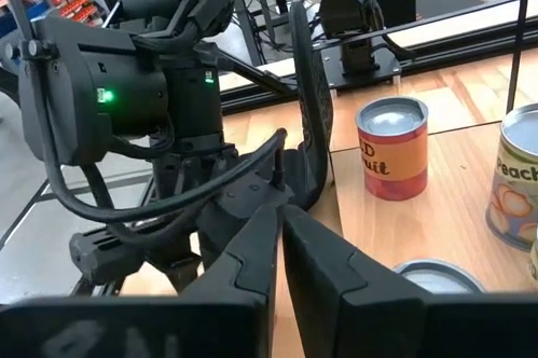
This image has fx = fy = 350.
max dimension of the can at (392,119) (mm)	103
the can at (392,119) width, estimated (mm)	58
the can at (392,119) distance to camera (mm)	329
